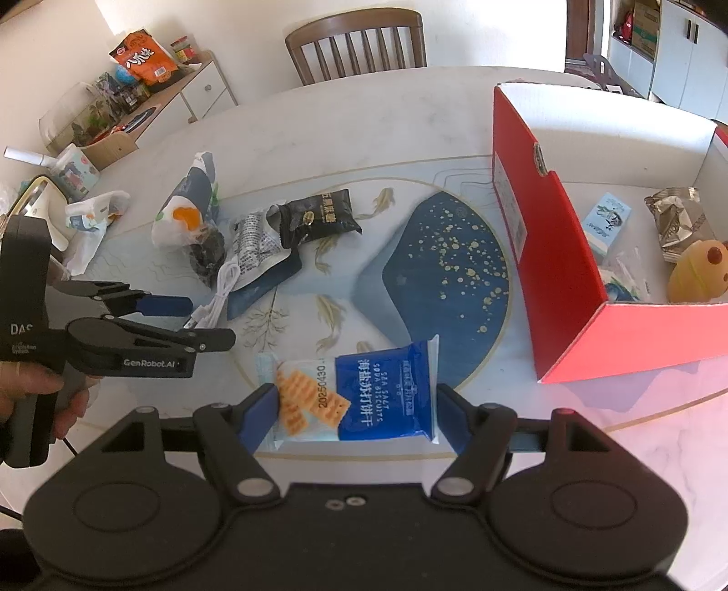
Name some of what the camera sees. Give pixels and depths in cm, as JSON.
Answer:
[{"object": "blue biscuit packet", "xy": [364, 400], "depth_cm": 13.4}, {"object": "red box", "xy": [542, 237], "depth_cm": 18.1}]

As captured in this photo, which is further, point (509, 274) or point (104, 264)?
point (104, 264)

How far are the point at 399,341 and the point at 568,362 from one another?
0.391 feet

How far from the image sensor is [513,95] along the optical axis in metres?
0.21

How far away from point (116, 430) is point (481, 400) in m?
0.20

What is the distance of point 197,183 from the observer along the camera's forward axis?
313 mm

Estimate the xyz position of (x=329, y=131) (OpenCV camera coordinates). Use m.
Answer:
(-0.037, -0.242, 0.410)

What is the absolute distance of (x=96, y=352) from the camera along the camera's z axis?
156 millimetres

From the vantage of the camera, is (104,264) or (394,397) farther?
(104,264)

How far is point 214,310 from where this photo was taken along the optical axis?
281 mm

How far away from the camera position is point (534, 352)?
0.21 meters

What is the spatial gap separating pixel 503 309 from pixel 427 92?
370mm

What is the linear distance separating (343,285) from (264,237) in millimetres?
93

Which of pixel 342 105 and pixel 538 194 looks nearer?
pixel 538 194

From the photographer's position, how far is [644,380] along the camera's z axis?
0.18 metres

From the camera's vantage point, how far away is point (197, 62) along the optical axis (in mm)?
862

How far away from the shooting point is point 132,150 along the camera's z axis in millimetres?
623

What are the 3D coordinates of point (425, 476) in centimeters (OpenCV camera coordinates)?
(4.3, 10.4, 19.3)
